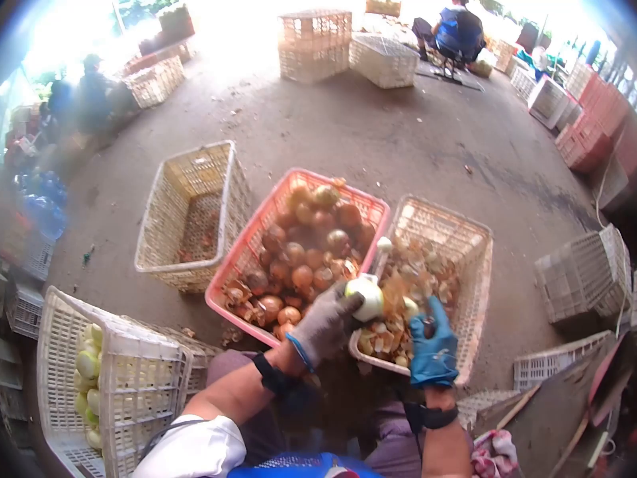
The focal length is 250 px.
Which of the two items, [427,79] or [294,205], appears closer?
[294,205]

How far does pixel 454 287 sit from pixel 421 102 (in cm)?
136.5

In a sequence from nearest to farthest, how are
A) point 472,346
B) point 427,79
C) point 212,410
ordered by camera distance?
point 212,410, point 472,346, point 427,79

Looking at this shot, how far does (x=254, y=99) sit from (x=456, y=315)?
168.8 cm

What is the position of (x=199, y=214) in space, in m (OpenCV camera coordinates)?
(-0.542, -0.112, 1.019)

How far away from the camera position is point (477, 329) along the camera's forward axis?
542mm

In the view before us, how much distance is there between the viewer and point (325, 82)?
4.875 ft

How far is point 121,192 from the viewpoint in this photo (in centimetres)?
117.1

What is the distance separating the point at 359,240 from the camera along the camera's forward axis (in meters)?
0.78

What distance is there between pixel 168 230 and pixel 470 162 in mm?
1582

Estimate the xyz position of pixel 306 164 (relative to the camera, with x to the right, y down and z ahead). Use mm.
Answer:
(-58, -357, 1146)

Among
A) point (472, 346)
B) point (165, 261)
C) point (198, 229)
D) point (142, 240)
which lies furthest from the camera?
point (198, 229)

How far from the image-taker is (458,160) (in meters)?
1.18

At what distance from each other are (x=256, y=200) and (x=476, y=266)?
0.94m

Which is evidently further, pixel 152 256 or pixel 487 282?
pixel 152 256

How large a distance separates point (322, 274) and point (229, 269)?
0.904 feet

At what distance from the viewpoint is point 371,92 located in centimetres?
146.1

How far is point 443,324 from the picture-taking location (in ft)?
1.11

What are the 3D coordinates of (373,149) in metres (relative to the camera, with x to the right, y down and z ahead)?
(0.287, -0.473, 1.207)

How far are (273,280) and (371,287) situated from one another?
451 millimetres

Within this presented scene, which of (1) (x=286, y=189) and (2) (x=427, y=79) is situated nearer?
(1) (x=286, y=189)

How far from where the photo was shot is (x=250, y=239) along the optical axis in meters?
0.71

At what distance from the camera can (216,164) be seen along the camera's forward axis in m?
0.93
